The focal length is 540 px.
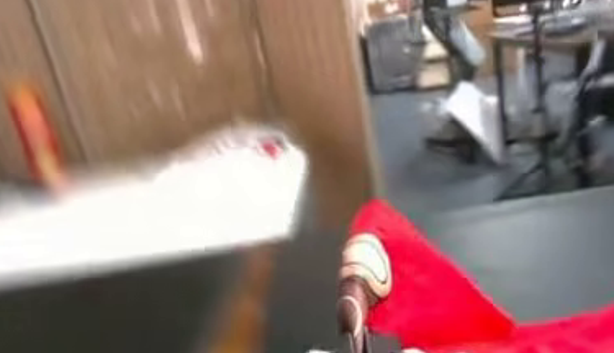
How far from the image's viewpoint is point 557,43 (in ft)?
7.01

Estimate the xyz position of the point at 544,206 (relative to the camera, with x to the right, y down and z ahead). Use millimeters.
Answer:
(255, 33, 563)

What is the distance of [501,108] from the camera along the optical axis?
321.8 cm

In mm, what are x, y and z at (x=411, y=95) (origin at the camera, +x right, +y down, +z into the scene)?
(1111, -843, 5697)

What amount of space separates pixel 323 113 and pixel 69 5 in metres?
0.65

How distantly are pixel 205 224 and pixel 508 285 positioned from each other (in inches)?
17.15

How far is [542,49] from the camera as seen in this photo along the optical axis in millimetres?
2262

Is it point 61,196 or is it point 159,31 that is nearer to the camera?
point 61,196

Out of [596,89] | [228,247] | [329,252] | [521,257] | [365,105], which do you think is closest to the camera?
[521,257]

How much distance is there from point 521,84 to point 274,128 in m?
3.02

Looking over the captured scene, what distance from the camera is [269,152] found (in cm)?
96.8

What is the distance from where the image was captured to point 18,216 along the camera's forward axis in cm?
95.8

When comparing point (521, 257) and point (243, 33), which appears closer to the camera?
point (521, 257)

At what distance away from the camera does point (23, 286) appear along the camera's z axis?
0.63 m

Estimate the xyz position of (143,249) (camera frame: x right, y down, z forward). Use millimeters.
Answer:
(-206, 93, 689)

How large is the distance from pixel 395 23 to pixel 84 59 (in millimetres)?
4997

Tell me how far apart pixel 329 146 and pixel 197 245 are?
1.722ft

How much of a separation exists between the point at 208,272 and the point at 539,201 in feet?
1.20

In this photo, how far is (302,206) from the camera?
82.9 cm

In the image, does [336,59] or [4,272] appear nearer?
[4,272]

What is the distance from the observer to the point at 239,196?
842 millimetres

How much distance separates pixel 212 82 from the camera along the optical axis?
4.463ft

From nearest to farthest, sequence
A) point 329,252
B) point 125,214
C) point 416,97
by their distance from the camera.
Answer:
point 329,252
point 125,214
point 416,97
